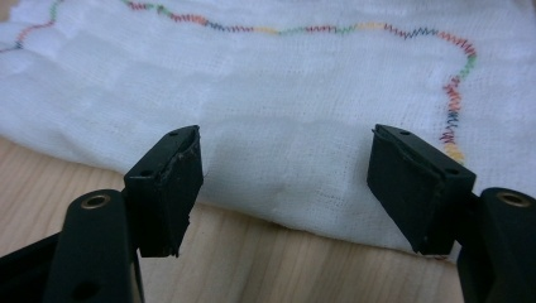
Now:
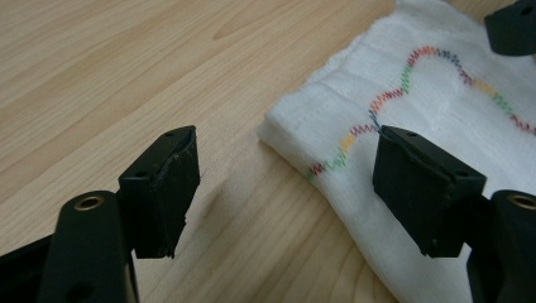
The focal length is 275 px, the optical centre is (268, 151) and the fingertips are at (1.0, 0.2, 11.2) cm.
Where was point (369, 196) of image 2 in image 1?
[3, 153]
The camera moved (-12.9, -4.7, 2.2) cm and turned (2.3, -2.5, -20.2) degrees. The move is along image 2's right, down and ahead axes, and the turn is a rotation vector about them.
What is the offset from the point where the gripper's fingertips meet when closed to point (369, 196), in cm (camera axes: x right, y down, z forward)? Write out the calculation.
Match in image 1: (3, 153)
Lens distortion: small
Without the rotation = (3, 153) rotated by (-2.3, 2.5, 20.2) degrees = (39, 78)
Disparity in x = 39 - 369 = -330 px
Pixels from centre = 39 - 268 = -229 px
Depth = (focal length * move right - pixels from centre * move ahead) / disparity = (275 * (-12.9) - (-229) * 2.2) / (-330) = (-3547.5 - (-503.8)) / (-330) = -3043.7 / (-330) = 9.2 cm
Right of the camera = (x - centre x) * depth / focal length = (369 - 268) * 9.2 / 275 = 3.4 cm
Down from the camera = (y - centre y) * depth / focal length = (196 - 151) * 9.2 / 275 = 1.5 cm
From the fingertips = (right, down, depth) - fingertips = (3.4, 1.5, 9.2) - (1.0, 0.2, 11.2) = (2.4, 1.3, -2.0) cm
Between the fingers? maybe
